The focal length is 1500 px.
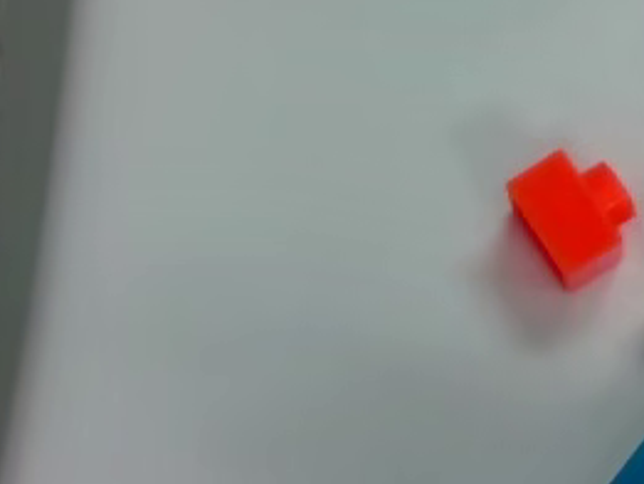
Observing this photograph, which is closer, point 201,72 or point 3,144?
point 3,144

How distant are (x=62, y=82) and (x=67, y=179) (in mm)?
14

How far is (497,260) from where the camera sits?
0.709 ft

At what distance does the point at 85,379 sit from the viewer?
22.5 centimetres

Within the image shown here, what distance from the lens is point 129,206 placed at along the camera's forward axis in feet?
0.749

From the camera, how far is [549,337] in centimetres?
21.3

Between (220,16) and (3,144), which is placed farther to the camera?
(220,16)

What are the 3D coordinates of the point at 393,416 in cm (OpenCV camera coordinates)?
(1.0, 2.5, 21.5)

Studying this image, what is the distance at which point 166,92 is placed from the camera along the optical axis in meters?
0.231

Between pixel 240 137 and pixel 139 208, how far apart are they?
1.9 cm

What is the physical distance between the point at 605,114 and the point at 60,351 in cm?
8.8

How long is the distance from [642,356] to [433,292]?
0.031m

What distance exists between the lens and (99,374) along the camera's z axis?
224mm

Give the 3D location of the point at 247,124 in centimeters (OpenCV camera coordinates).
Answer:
(-1.1, -1.8, 22.7)

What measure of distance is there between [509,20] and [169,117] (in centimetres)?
5.3

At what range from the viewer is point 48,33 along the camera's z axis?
0.711ft

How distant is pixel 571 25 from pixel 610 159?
0.021m

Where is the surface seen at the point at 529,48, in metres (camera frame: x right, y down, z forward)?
(0.031, -0.029, 0.221)

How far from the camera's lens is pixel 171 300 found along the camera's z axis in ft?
0.736

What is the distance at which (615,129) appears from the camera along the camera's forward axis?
21.6cm
